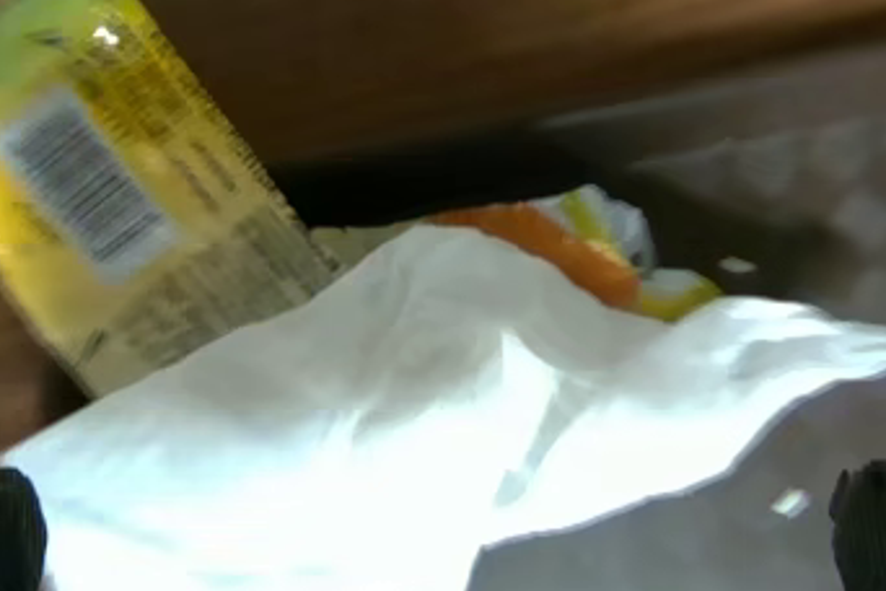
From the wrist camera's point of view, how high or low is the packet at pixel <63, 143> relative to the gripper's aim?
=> up 24 millimeters
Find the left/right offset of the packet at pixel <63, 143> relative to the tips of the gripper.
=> left 60 millimeters
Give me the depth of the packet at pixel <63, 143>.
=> 133 millimeters
